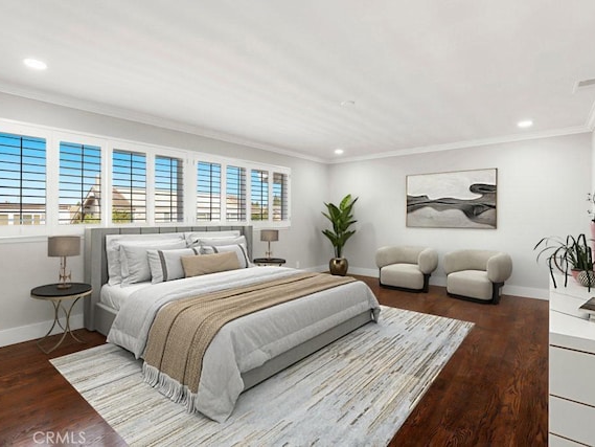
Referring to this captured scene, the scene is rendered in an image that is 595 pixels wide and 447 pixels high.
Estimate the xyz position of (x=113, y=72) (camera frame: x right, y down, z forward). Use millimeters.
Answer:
(-1677, -1371, 3007)

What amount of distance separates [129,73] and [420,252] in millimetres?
5225

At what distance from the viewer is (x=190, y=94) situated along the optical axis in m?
3.58

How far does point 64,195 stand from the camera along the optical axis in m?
3.65

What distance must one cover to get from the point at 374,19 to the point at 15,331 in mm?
4318

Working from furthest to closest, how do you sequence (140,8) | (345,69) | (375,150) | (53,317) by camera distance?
(375,150)
(53,317)
(345,69)
(140,8)

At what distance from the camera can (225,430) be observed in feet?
6.73

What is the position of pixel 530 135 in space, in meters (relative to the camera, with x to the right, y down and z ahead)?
(3.65, -1.38, 5.38)

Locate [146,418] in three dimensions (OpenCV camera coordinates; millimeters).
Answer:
(-982, 1266, 2157)

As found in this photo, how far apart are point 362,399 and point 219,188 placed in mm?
3813

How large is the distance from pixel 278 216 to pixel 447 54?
4206mm

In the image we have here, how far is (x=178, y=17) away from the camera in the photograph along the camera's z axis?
7.20ft

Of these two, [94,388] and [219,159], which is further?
[219,159]

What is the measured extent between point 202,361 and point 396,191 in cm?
544

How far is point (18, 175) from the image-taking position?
3.33m

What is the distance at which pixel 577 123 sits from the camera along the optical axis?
15.7 ft

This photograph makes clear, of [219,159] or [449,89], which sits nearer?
[449,89]

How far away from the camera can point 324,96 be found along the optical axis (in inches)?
146

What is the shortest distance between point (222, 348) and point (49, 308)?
2522 millimetres

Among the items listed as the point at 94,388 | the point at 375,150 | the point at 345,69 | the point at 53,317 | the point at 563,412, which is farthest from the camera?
the point at 375,150

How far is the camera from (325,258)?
759 centimetres

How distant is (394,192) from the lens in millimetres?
6797

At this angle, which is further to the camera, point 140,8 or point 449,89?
point 449,89
